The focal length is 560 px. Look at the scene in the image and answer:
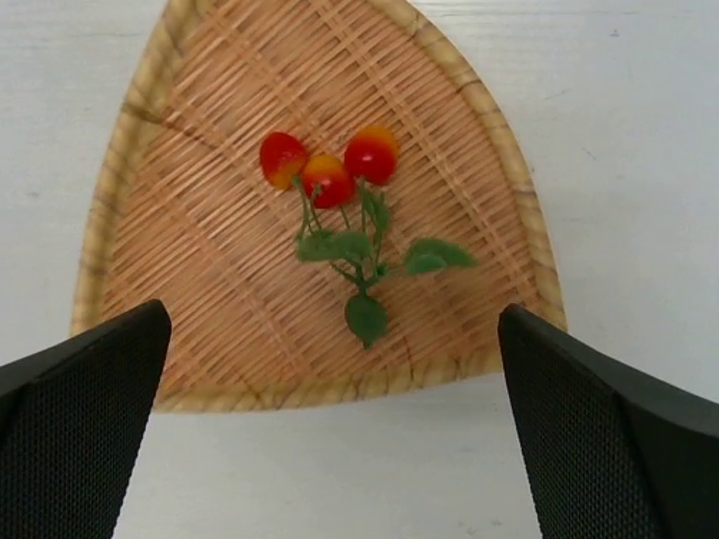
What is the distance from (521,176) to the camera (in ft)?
0.84

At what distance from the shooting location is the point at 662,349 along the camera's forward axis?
295mm

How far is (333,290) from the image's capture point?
0.965 ft

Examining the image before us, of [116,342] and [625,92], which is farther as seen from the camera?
[625,92]

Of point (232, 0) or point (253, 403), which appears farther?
point (253, 403)

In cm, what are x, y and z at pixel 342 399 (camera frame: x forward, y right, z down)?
(28.4, -0.9, 6.5)

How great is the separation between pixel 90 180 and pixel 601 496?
11.73 inches

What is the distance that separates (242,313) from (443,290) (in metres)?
0.10

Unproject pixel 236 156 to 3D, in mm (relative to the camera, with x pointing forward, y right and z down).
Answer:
(278, -61, -56)

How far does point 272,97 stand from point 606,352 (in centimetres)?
21.8

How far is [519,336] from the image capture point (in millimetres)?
133

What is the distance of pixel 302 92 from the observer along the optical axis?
0.27 meters

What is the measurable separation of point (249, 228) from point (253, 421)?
0.12 metres

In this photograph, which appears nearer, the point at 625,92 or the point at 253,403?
the point at 625,92

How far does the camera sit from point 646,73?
258 millimetres

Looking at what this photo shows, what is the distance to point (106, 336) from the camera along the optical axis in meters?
0.12

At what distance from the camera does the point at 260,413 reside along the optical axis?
0.34 meters

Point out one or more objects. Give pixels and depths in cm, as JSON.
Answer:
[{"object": "green leafy stem", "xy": [363, 258], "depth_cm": 28.9}]
